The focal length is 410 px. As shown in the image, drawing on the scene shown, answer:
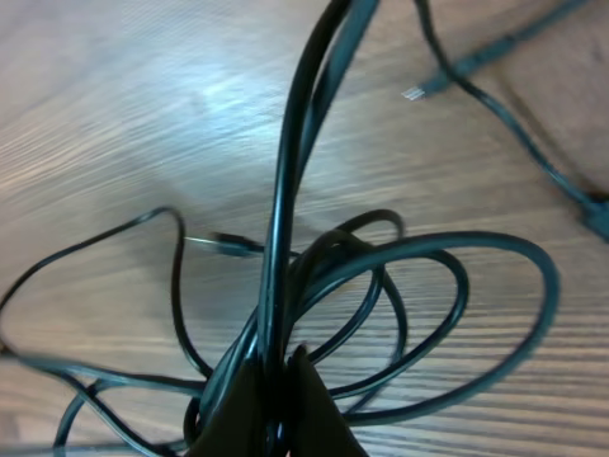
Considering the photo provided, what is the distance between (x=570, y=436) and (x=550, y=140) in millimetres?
134

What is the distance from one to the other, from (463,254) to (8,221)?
0.36 m

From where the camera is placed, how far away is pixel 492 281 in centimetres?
18.8

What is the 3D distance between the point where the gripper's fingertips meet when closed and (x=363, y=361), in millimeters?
144

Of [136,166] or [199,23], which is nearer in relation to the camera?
[199,23]

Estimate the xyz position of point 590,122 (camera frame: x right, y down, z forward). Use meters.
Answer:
(0.105, -0.039, 0.157)

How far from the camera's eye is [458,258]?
191 millimetres

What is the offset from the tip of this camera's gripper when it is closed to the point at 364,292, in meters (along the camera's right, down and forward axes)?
(0.037, -0.001, 0.124)

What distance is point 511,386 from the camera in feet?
0.65

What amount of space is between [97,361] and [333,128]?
289 mm

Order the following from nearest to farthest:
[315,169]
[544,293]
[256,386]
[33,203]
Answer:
[256,386] < [544,293] < [315,169] < [33,203]

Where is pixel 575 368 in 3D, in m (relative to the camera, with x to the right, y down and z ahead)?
(0.117, 0.061, 0.184)

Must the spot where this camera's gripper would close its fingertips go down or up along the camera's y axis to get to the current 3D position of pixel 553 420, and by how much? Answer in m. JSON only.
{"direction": "down", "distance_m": 0.054}

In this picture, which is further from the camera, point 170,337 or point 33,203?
point 33,203

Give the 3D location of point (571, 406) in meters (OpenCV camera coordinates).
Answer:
(0.119, 0.079, 0.189)

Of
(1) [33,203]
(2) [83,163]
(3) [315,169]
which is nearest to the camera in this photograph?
(3) [315,169]

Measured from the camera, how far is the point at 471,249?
0.19 m

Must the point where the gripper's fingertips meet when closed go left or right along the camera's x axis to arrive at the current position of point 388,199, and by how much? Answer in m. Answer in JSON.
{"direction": "right", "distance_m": 0.045}

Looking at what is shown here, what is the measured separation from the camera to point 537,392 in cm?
19.4

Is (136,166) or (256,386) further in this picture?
(136,166)

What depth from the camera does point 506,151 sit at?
17.1 centimetres

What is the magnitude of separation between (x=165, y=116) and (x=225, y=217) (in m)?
0.07

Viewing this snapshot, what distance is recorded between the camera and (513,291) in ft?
0.61

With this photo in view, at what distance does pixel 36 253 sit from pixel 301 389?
34.6 cm

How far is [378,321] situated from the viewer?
0.718ft

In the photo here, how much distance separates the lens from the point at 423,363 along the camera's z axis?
214 mm

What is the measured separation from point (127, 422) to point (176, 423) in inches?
2.51
